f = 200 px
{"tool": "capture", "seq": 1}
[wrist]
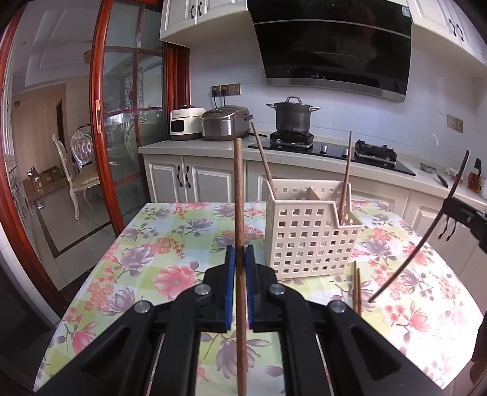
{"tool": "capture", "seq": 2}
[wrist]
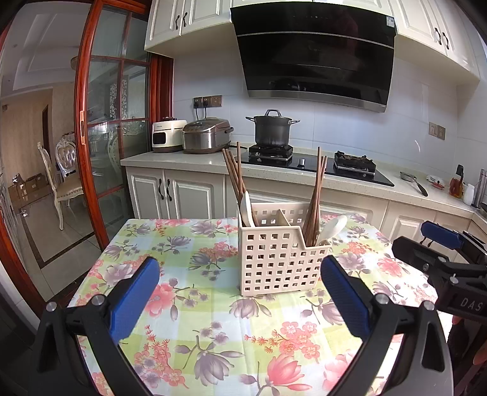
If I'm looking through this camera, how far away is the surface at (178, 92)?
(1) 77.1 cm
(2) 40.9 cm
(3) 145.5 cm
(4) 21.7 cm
(3)
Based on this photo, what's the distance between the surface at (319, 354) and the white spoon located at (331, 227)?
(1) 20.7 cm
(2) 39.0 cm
(1)
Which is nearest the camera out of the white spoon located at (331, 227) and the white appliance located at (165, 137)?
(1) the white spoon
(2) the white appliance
(1)
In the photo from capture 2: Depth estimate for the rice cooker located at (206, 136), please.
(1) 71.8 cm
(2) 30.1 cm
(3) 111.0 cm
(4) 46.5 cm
(3)
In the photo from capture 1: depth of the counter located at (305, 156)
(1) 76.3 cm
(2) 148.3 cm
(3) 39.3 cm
(1)
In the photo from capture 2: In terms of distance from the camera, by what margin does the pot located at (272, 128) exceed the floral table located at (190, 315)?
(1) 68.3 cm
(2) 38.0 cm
(1)
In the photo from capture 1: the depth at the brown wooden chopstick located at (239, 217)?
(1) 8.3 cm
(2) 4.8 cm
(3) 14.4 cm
(3)
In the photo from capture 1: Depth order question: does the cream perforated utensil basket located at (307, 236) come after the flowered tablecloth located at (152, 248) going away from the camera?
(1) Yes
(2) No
(2)
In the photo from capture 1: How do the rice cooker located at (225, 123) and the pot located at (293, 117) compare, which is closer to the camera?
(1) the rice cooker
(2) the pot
(2)
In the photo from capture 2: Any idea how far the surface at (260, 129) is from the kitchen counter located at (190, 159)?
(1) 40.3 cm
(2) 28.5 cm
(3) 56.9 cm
(1)
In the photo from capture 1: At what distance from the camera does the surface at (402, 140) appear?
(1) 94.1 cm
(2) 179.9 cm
(1)
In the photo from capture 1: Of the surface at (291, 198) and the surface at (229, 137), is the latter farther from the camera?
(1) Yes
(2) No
(1)
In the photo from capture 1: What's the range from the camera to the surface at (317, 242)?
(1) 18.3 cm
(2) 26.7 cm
(2)
